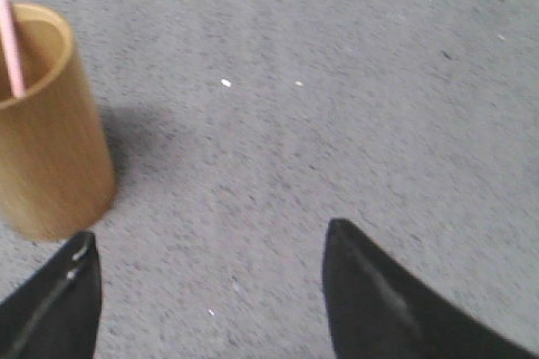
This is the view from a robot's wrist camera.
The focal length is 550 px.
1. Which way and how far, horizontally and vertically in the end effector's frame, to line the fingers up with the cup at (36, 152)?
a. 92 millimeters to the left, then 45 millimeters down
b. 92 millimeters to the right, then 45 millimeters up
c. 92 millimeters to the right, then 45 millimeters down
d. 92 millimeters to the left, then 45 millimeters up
a
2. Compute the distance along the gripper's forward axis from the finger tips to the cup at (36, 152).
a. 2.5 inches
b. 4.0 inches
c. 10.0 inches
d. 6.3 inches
d
